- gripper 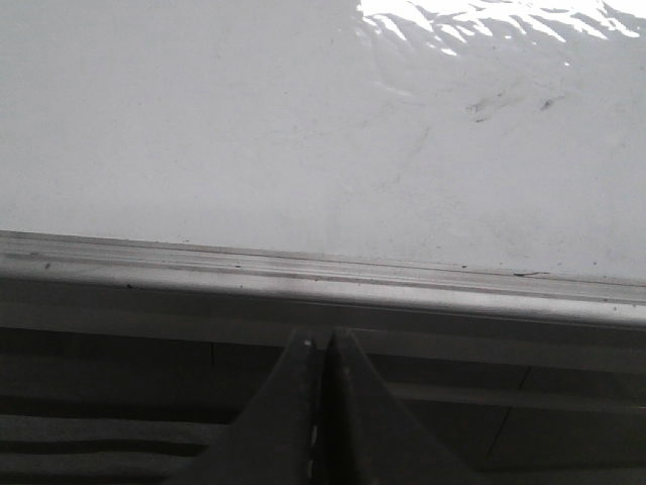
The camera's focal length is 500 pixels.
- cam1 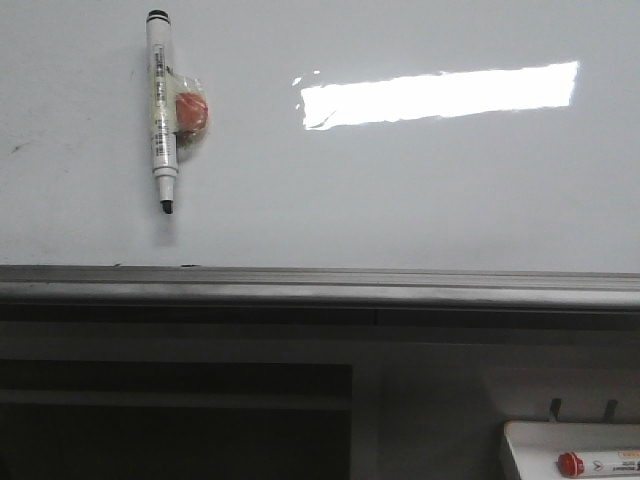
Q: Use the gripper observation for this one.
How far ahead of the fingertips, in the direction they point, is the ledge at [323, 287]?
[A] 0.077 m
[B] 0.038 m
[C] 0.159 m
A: A
